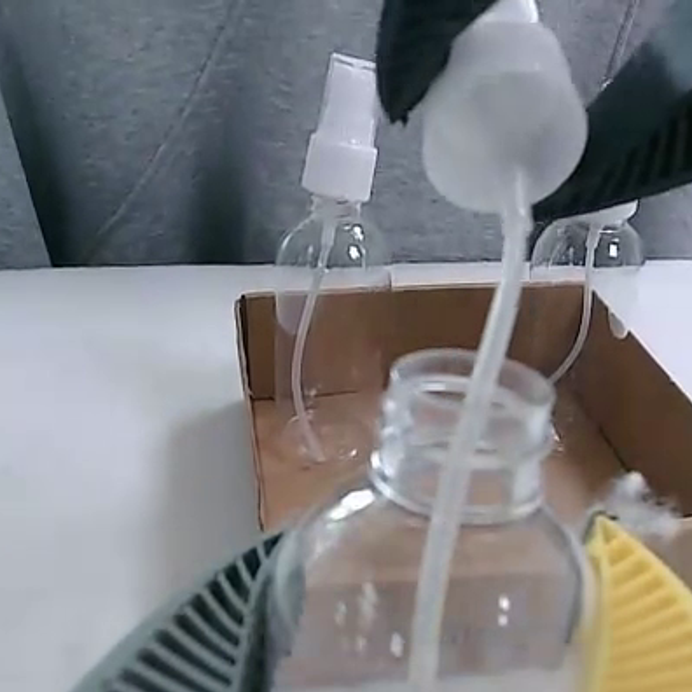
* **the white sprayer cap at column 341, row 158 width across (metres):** 0.019
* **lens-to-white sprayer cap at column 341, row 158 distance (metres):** 0.266
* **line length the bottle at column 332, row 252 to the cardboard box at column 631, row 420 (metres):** 0.147
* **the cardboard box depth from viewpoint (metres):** 0.338
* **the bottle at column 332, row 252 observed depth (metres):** 0.291
